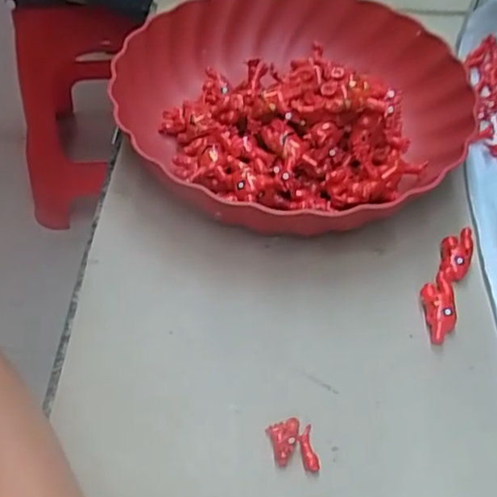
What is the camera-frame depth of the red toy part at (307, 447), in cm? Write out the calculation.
Edges: (305, 426), (316, 474)
Real size parallel to the image plane ≈ 2.5 cm
Apparent size = √((316 - 305)² + (474 - 426)²) = 49 px
Focal length ≈ 610 px
Distance from the camera = focal length · real size / apparent size = 610 · 2.5 / 49 = 31.1 cm
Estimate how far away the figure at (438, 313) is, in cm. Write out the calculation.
Edges: (428, 282), (442, 343)
Real size parallel to the image plane ≈ 3.7 cm
Apparent size = √((442 - 428)² + (343 - 282)²) = 63 px
Distance from the camera = focal length · real size / apparent size = 610 · 3.7 / 63 = 35.8 cm
